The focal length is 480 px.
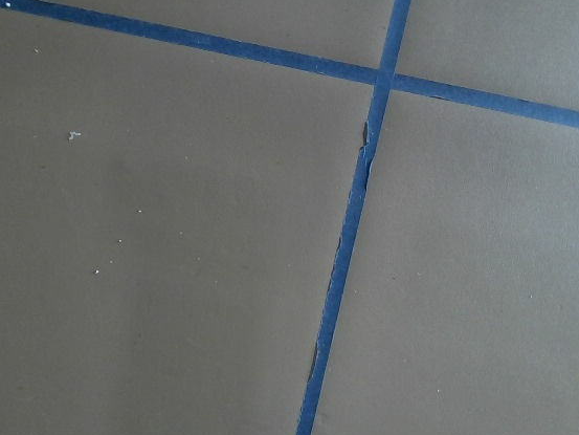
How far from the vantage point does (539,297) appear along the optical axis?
0.311 meters

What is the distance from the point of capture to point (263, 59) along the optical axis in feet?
1.025

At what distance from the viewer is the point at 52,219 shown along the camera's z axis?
13.02 inches

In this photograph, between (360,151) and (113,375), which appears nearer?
(360,151)

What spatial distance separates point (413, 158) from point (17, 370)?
30.7 centimetres

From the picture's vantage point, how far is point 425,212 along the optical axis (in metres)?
0.312

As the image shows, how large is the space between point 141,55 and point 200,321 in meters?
0.180

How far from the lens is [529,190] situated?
0.306 meters

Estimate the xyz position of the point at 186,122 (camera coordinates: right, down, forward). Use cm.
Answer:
(-6.7, -6.2, 31.9)

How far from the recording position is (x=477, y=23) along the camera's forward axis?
11.86 inches

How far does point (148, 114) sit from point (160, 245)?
0.285ft

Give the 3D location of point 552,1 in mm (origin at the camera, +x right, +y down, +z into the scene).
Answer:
(164, -134, 297)

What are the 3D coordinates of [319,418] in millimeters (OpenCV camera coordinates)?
(21, 137, 327)

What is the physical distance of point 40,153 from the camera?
0.328 m

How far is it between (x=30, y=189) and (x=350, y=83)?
22.4 cm

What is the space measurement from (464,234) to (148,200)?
0.209 metres

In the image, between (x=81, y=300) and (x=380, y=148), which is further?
(x=81, y=300)

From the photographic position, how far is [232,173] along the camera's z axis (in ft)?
1.049

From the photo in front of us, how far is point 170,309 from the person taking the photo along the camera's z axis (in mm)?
330

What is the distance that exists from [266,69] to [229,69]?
0.078ft
